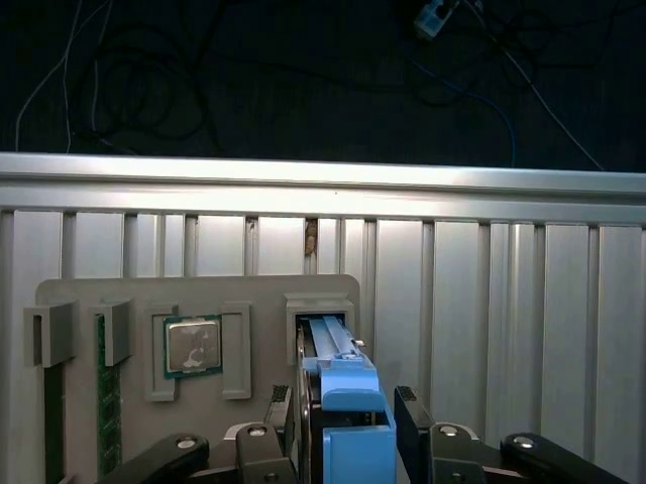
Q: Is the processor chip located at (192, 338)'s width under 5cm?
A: Yes
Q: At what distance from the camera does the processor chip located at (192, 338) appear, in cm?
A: 25cm
